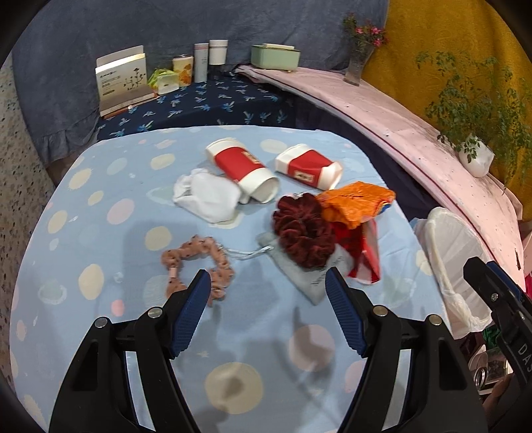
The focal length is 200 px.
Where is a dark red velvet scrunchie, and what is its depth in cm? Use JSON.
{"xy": [304, 230], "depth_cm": 20.6}
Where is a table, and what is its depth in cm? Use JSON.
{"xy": [100, 207], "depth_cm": 23.2}
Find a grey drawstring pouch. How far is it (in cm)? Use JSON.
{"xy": [299, 273], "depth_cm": 20.8}
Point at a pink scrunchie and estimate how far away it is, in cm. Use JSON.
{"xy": [196, 263], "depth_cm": 20.2}
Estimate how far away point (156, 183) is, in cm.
26.7
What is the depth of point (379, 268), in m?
0.203
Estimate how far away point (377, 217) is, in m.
0.278
